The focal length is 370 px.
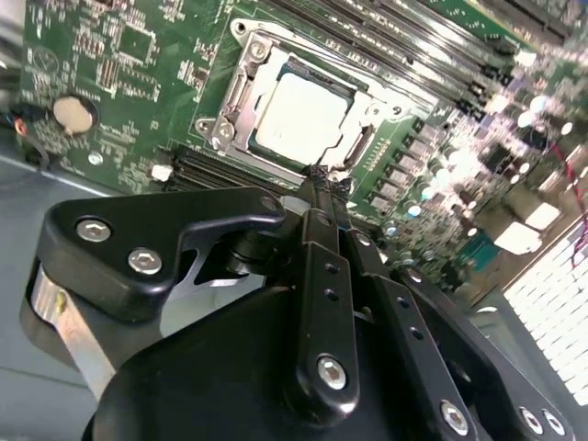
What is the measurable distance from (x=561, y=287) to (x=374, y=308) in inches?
6.60

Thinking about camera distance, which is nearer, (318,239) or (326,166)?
(318,239)

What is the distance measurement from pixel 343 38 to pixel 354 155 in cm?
6.4

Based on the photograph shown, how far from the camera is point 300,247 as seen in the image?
103 mm

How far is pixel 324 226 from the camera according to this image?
0.119 m

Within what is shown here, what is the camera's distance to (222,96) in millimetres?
198

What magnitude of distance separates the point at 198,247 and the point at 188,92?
132 mm

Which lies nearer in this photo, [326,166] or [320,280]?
[320,280]

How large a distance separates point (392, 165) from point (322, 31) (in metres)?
0.087

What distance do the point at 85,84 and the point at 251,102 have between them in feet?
0.293

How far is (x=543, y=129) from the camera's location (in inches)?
8.20

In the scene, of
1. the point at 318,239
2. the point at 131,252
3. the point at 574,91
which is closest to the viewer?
the point at 131,252

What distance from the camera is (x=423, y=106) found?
203 mm

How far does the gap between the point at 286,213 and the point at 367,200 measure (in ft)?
0.406

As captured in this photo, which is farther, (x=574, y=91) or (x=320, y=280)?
(x=574, y=91)

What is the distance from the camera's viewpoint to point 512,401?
79mm

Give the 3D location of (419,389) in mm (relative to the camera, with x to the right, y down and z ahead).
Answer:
(24, 32, 67)

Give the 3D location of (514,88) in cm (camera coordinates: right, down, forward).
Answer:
(11.2, -6.6, 18.2)

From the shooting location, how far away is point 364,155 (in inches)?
8.61

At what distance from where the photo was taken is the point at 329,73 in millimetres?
189

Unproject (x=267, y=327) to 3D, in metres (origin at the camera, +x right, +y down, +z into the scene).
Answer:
(-0.005, 0.022, 0.075)

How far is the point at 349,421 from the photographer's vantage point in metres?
0.063

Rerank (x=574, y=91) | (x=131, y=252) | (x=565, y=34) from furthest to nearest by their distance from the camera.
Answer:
(x=574, y=91) > (x=565, y=34) > (x=131, y=252)
